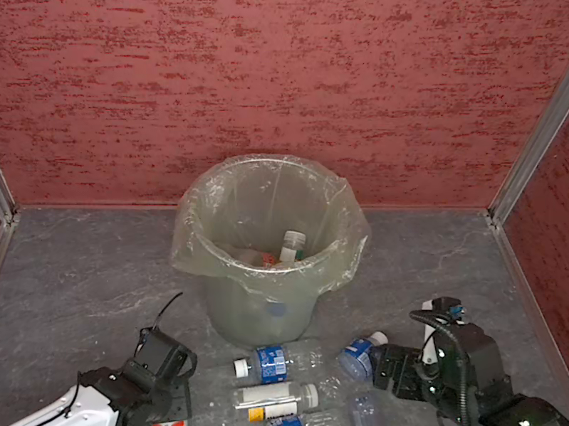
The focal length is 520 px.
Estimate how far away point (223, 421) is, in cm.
91.7
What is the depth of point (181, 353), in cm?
70.7
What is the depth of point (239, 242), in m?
1.044
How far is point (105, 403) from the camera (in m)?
0.595
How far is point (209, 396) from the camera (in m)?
0.944
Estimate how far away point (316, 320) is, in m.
1.042
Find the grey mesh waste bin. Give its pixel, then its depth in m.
(266, 237), 1.021 m
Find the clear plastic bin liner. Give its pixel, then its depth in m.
(276, 229), 1.010 m
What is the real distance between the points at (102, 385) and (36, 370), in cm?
41.9
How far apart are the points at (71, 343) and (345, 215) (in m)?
0.582
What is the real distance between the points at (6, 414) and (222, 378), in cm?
39.1
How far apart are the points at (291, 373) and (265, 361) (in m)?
0.053
